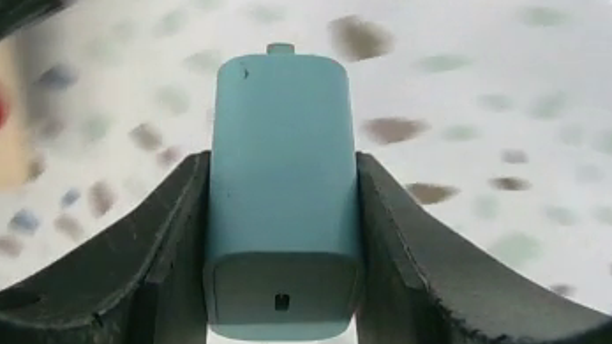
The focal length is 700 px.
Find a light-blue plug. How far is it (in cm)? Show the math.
Location: (284, 231)
Edge pixels: (210, 192), (357, 192)
Size in pixels = 357 − 210 = 147 px
Real size ≈ 2.6 cm
Depth = focal length × real size / size in pixels = 700 × 2.6 / 147 = 12.4 cm
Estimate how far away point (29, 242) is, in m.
0.372
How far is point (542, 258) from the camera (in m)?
0.270
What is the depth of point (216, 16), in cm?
26.5
